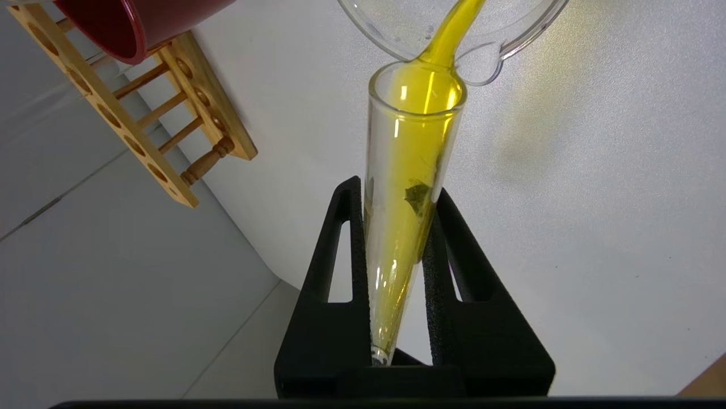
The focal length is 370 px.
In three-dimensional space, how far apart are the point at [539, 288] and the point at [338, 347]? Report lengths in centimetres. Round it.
23
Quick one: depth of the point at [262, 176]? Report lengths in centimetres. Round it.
42
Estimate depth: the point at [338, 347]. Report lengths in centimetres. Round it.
7
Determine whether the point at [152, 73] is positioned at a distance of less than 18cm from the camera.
no
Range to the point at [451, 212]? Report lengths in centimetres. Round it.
11
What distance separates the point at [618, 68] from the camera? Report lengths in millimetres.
135
